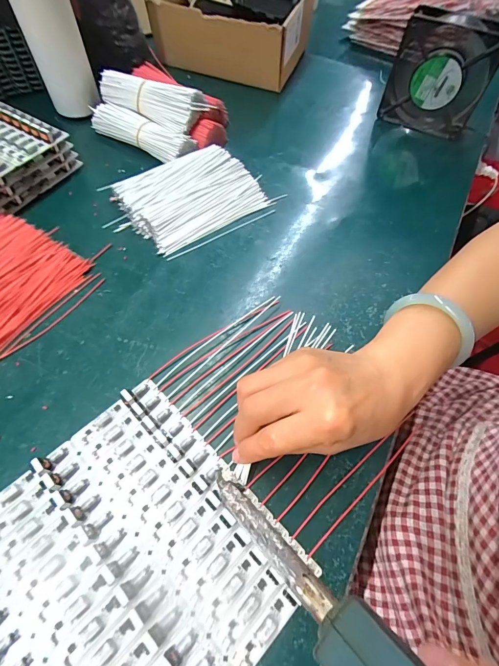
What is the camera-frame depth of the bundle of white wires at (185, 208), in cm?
38.9
